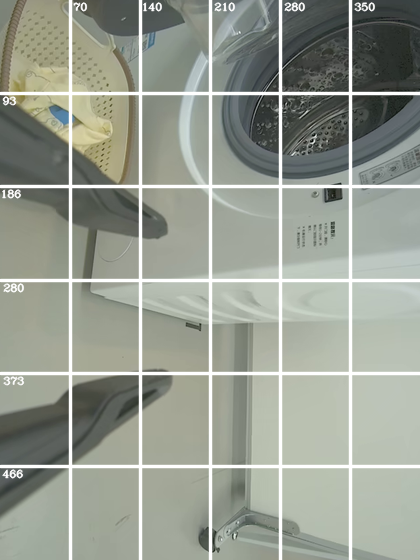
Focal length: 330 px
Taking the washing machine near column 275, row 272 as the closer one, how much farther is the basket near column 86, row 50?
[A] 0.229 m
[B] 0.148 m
[B] 0.148 m
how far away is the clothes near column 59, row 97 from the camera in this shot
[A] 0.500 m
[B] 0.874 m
[A] 0.500 m
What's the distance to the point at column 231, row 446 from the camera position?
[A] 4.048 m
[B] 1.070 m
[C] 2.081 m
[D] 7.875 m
[B] 1.070 m
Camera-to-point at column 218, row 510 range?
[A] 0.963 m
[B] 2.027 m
[A] 0.963 m
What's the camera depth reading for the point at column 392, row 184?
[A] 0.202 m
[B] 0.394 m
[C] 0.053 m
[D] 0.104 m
[B] 0.394 m
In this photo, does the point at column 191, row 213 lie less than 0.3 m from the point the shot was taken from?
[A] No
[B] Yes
[A] No
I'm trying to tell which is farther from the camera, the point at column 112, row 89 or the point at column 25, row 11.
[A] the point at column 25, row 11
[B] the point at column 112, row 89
[B] the point at column 112, row 89
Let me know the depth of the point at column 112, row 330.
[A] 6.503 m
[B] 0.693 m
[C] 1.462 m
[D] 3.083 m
[B] 0.693 m
